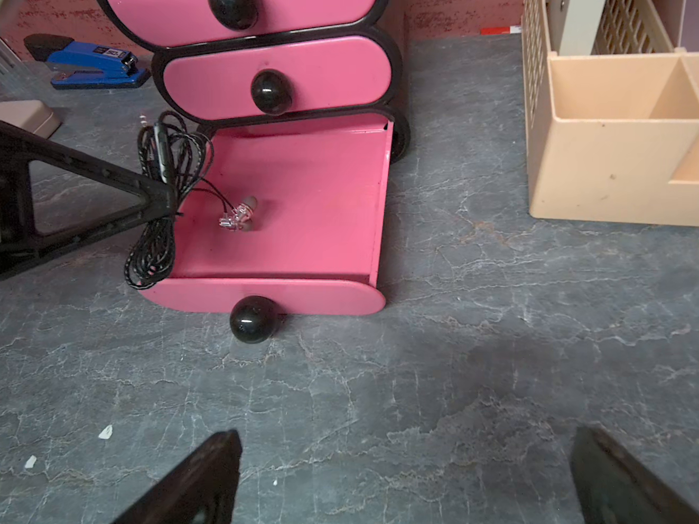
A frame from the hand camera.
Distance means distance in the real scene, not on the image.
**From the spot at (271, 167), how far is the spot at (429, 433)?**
25.9 centimeters.

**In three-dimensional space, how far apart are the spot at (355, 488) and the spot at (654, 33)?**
35.8 centimeters.

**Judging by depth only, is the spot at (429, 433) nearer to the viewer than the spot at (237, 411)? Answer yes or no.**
Yes.

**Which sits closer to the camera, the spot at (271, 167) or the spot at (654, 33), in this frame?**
The spot at (654, 33).

